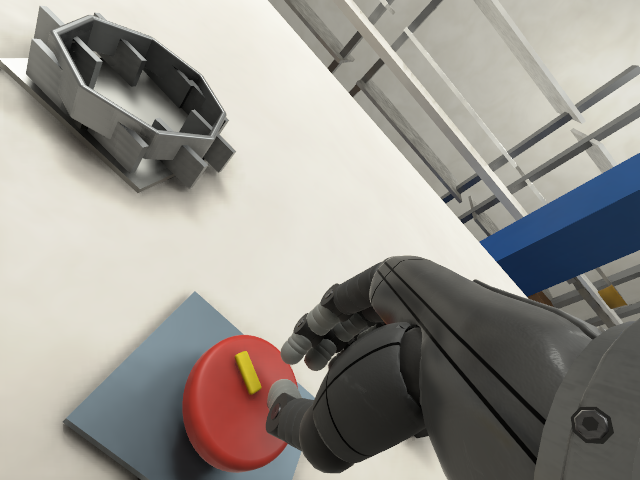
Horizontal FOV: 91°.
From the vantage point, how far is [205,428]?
14.2cm

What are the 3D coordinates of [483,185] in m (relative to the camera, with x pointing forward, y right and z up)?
(4.195, 2.194, 0.731)

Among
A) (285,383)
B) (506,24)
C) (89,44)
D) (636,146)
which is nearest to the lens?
(285,383)

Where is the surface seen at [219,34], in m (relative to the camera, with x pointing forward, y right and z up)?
(0.474, -0.153, 0.312)

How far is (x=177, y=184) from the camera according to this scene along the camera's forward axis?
261 millimetres

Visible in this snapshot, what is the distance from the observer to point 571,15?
3.159 m

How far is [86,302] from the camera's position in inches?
6.79

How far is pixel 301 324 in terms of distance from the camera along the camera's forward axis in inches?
5.99

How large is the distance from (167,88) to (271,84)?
23.9 centimetres

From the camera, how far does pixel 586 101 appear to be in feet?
6.926

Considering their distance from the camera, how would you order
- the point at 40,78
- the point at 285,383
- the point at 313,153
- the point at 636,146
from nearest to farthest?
the point at 285,383 → the point at 40,78 → the point at 313,153 → the point at 636,146

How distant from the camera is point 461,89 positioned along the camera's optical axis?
3.743 meters

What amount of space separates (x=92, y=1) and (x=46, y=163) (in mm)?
231

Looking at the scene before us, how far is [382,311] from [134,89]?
304 mm

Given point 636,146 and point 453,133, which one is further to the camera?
point 636,146

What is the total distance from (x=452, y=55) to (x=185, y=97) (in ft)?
13.791

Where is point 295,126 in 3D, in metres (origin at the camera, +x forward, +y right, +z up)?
(0.481, -0.038, 0.175)

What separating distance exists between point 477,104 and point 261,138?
4.189m

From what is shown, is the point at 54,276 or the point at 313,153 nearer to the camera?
the point at 54,276

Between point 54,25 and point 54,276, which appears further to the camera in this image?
point 54,25

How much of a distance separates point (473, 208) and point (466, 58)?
2020mm

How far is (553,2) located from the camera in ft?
10.342

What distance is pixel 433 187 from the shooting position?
14.456ft
